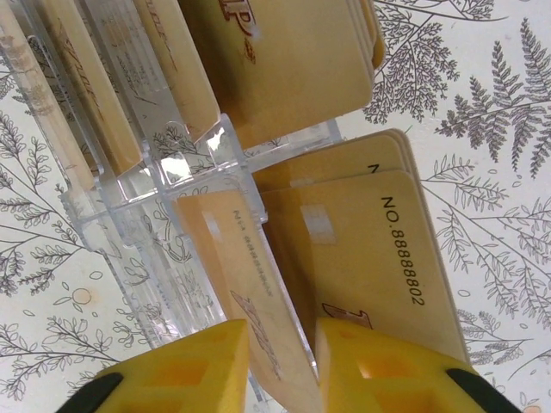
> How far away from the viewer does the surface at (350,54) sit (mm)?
58 mm
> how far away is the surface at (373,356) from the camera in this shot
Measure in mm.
71 mm
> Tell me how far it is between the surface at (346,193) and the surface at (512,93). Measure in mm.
165 mm
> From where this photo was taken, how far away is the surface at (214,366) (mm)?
67 mm
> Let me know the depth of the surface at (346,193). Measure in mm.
68 mm
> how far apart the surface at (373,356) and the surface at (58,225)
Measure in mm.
161 mm
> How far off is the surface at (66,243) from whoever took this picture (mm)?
167 mm
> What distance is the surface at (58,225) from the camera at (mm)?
165 mm
